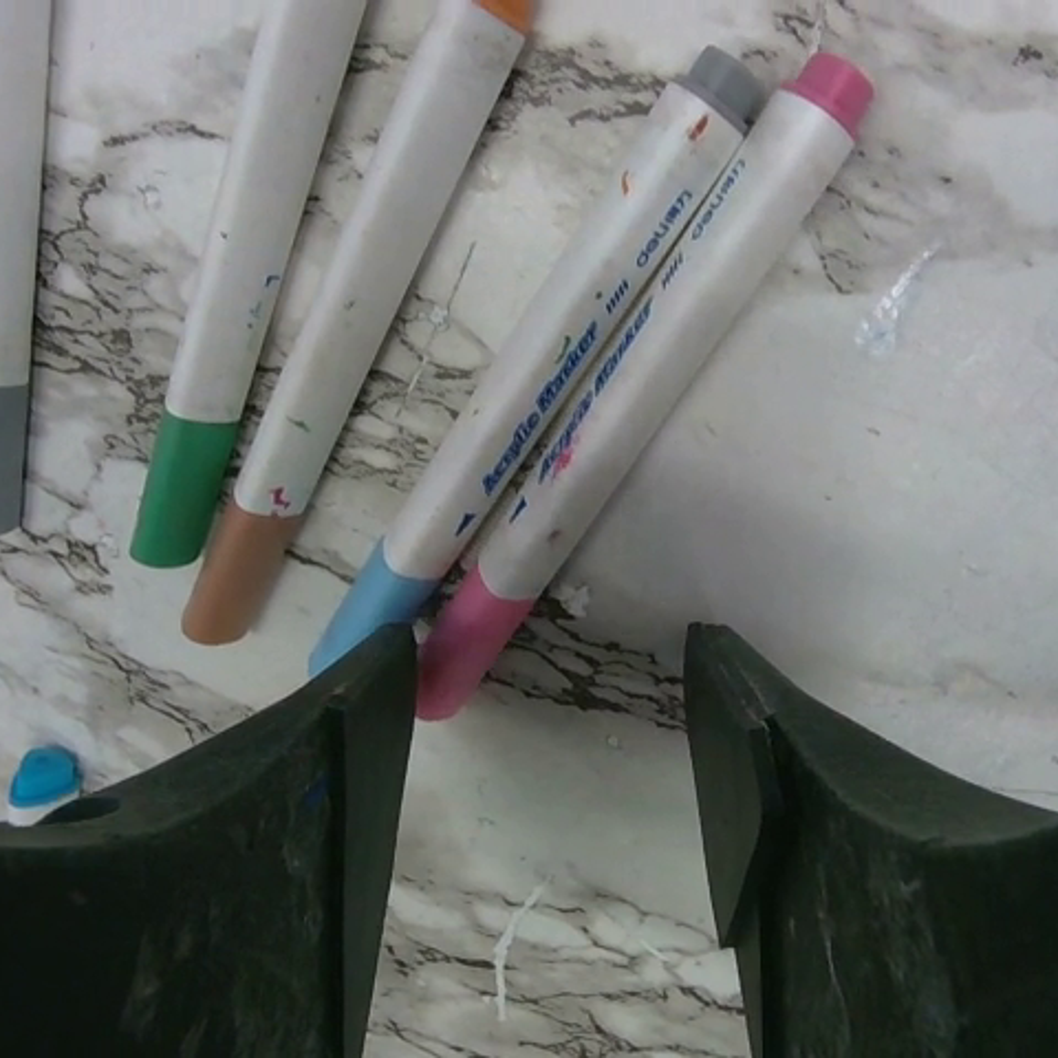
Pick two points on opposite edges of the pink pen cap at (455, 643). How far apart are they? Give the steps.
Actual span ≈ 1.2 cm
Endpoints: (434, 629), (491, 668)
Span in the image = √((491 − 434)² + (668 − 629)²) = 69 px
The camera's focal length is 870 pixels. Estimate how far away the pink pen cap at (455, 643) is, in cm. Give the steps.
Distance from the camera = focal length × actual span / span in the image = 870 × 1.2 / 69 = 15.1 cm
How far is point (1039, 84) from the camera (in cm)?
11.7
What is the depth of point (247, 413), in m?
0.154
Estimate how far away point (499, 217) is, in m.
0.135
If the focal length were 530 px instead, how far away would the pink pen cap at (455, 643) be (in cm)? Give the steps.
Distance from the camera = focal length × actual span / span in the image = 530 × 1.2 / 69 = 9.2 cm
